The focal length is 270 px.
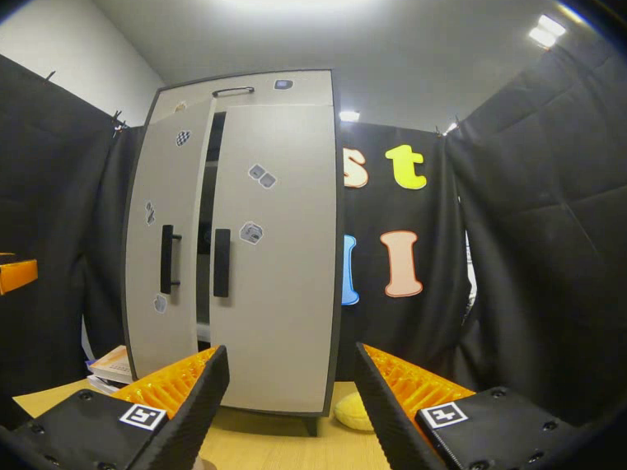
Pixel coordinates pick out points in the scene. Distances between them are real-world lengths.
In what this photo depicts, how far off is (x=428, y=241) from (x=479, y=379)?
2.263ft

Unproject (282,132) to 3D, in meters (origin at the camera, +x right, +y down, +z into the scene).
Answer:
(-0.060, -0.235, 0.495)

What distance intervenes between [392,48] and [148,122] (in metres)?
2.307

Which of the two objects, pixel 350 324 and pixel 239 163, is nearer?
pixel 239 163

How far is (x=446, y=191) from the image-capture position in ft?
3.527

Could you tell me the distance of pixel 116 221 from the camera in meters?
1.060

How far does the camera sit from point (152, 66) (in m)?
2.029

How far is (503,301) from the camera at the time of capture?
2.328 ft

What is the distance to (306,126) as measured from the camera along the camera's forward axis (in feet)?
1.668

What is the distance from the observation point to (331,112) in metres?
0.527

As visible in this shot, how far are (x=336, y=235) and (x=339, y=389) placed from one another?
0.710 meters

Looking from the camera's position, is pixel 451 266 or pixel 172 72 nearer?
pixel 451 266

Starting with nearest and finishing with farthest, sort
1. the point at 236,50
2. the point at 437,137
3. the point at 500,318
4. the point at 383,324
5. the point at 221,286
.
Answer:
the point at 221,286 → the point at 500,318 → the point at 383,324 → the point at 437,137 → the point at 236,50

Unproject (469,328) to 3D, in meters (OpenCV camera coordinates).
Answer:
(0.661, 0.433, 0.894)

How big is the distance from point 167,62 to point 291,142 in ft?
10.045

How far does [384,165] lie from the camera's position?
1111 millimetres

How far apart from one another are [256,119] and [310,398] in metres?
0.682

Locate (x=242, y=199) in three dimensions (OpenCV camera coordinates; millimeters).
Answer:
(-128, -74, 463)

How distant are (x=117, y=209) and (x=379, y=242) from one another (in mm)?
1276

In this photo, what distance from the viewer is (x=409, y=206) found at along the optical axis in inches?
41.80

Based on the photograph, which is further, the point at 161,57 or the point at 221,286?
the point at 161,57

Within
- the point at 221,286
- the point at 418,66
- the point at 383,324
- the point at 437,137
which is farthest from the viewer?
the point at 418,66

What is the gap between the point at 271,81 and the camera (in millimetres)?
581
